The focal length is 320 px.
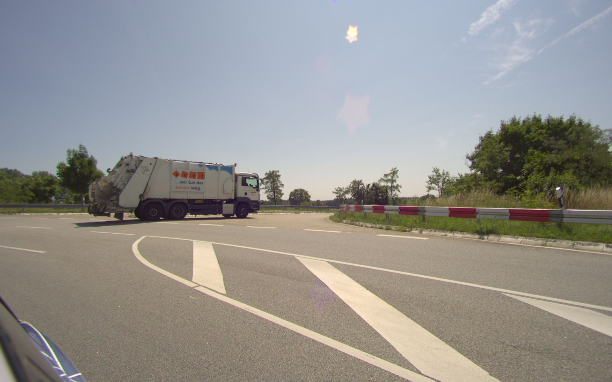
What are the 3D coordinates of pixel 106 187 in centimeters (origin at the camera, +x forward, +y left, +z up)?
(1625, 995, 14)

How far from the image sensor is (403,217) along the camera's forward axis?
41.3 ft

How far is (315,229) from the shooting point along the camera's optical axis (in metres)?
12.0

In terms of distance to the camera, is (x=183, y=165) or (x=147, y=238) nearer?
(x=147, y=238)

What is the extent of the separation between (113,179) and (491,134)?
3103 centimetres

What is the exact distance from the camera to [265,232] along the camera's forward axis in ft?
36.8

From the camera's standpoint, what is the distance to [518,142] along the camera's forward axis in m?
27.1

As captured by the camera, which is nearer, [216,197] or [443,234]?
[443,234]

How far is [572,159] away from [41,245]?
29827mm

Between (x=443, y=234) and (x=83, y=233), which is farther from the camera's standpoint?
(x=83, y=233)

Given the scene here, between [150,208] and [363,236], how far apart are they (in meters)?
13.2

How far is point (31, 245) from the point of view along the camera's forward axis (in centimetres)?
981

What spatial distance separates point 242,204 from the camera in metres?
21.3

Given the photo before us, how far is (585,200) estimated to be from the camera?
9.63 metres

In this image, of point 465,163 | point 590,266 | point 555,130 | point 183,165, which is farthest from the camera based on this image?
point 465,163

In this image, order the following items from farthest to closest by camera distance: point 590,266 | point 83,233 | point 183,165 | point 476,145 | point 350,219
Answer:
point 476,145 → point 183,165 → point 350,219 → point 83,233 → point 590,266

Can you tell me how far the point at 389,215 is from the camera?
43.2 ft

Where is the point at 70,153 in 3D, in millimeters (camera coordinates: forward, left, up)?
(33260, 24100, 3726)

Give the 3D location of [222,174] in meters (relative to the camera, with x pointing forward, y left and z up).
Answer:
(20.03, 4.98, 0.97)

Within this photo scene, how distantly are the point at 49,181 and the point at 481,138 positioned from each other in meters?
55.6

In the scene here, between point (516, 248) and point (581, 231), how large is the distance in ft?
6.11

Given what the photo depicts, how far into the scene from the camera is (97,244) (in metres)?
9.65

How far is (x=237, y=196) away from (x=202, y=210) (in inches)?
99.7
